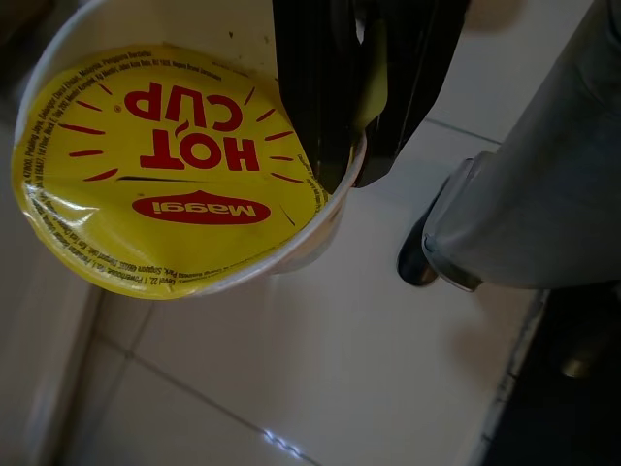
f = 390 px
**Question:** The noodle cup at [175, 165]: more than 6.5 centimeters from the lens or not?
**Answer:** yes

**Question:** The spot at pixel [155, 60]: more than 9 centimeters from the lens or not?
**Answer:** yes

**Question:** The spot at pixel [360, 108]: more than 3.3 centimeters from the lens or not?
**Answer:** yes

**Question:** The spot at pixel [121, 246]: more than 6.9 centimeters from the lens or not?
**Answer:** yes

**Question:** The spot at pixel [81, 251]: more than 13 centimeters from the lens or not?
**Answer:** no

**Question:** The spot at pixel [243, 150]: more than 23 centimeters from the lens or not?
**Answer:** no

